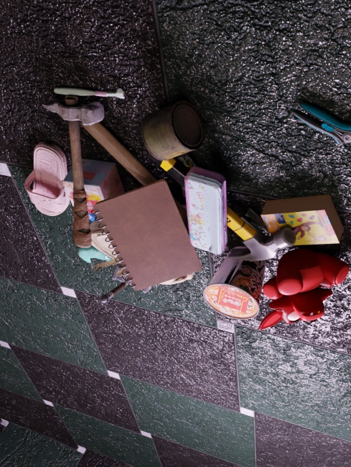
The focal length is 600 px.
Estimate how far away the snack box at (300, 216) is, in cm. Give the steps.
Opposite edges: (265, 225), (339, 217)
Actual span: about 14.1 cm
Span in the image = sqrt((339 - 265)^2 + (225 - 217)^2) = 74 px
Distance = focal length * actual span / span in the image = 600 * 14.1 / 74 = 114.3 cm
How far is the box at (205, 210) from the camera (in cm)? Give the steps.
Opposite edges: (205, 169), (206, 251)
Actual span: about 15.7 cm
Span in the image = sqrt((206 - 205)^2 + (251 - 169)^2) = 82 px
Distance = focal length * actual span / span in the image = 600 * 15.7 / 82 = 114.9 cm
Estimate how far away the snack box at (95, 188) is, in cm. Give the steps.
Opposite edges: (69, 197), (117, 167)
Actual span: about 12.2 cm
Span in the image = sqrt((117 - 69)^2 + (197 - 167)^2) = 57 px
Distance = focal length * actual span / span in the image = 600 * 12.2 / 57 = 128.4 cm
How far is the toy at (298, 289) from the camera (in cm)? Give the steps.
Opposite edges: (310, 250), (261, 329)
Actual span: about 19.4 cm
Span in the image = sqrt((310 - 261)^2 + (329 - 250)^2) = 93 px
Distance = focal length * actual span / span in the image = 600 * 19.4 / 93 = 125.2 cm
